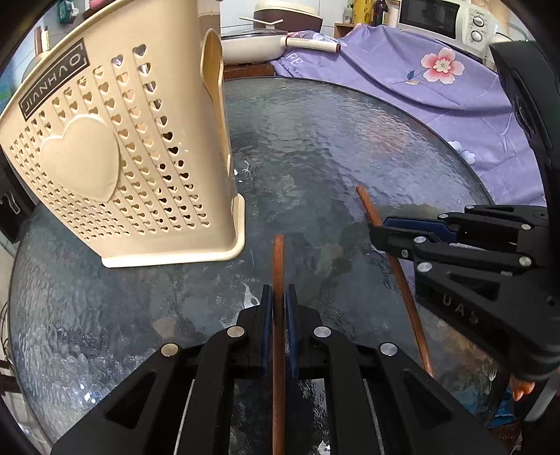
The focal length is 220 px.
Q1. Along the viewing direction, how far away is the cream perforated utensil holder at [116, 168]?
A1. I'd say 6.8 centimeters.

Q2. depth of the brown wooden chopstick at [279, 259]
A2. I'd say 13.9 centimeters.

Q3. What distance is the spot at pixel [153, 235] from the camera at?
A3. Approximately 11.5 centimeters.

Q4. What is the range offset of the spot at pixel [323, 191] behind the spot at pixel [118, 225]?
A4. It's 7.9 centimeters deeper.

Q5. Distance of the cream perforated utensil holder at [116, 168] relative to the brown wooden chopstick at [279, 259]?
A5. That's roughly 10.8 centimeters.

Q6. Estimate, in the real 3D scene, the distance from the spot at pixel [264, 331] to the spot at pixel [323, 191].
A6. Somewhere around 13.5 centimeters.

